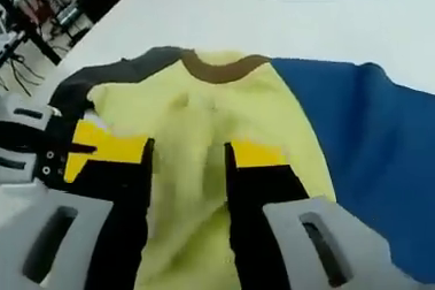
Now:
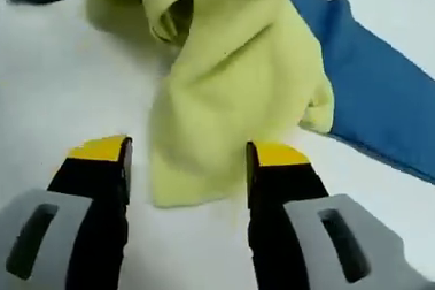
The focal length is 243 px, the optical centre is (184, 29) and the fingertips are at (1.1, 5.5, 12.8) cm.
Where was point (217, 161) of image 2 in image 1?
out of view
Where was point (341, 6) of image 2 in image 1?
[372, 74]
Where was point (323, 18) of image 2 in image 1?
[348, 110]
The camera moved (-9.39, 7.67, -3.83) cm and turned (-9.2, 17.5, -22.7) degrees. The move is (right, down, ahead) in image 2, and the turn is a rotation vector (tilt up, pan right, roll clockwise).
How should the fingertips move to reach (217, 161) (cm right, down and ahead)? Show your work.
Same point in image 1: out of view, so can't triangulate
Depth by eye ≈ 12.0 cm
Right of the camera ≈ 1.8 cm
Down from the camera ≈ 7.3 cm
Offset = (right, down, depth) - fingertips = (1.8, 7.3, 12.0) - (1.1, 5.5, 12.8) = (0.7, 1.8, -0.8) cm
Between the fingers? no
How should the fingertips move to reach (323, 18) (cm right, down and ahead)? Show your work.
Same point in image 1: (348, 110)
Lens distortion: large, but it mostly cancels out here
Corrected for the turn = (348, 110) rotated by (9.2, -17.5, 22.7) degrees = (224, 96)
Shift in x = 224 - 323 = -99 px
Pixels from centre = 224 - 184 = 40 px
Depth = (focal length · move right - pixels from centre · move ahead) / shift = (243 · (-9.39) - 40 · (-3.83)) / (-99) = (-2281.77 - (-153.2)) / (-99) = -2128.57 / (-99) = 21.5 cm
Right of the camera ≈ 13.8 cm
Down from the camera ≈ -1.0 cm
Offset = (right, down, depth) - fingertips = (13.8, -1.0, 21.5) - (1.1, 5.5, 12.8) = (12.7, -6.5, 8.7) cm
Between the fingers? no
